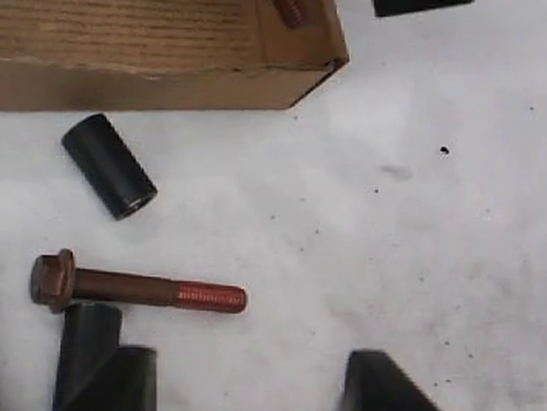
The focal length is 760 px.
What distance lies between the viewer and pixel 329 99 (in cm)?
32.9

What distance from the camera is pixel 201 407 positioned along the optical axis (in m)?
0.255

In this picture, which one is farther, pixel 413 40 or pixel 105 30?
pixel 413 40

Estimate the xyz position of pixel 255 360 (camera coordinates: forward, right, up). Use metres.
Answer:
(0.270, -0.006, -0.055)

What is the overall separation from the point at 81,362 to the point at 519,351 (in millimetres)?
191

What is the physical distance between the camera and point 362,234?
1.022 ft

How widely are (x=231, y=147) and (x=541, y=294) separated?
158mm

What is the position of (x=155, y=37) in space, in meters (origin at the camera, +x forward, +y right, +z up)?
(0.296, -0.046, 0.066)

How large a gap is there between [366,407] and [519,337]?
0.810 feet

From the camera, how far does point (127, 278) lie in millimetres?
247

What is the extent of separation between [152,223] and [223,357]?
2.10 inches

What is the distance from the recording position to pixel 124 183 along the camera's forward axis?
25.3cm

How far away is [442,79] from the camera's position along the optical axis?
36.6 centimetres

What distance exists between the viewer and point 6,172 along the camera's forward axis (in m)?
0.251

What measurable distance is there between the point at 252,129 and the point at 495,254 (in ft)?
0.408

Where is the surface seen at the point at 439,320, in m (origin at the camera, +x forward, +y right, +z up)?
(0.315, 0.067, -0.047)

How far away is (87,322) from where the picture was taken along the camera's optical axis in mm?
231

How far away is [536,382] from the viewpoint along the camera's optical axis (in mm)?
328

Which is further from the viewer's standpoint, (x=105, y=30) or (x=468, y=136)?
(x=468, y=136)

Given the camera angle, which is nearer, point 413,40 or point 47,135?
point 47,135

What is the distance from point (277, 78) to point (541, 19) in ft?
0.675
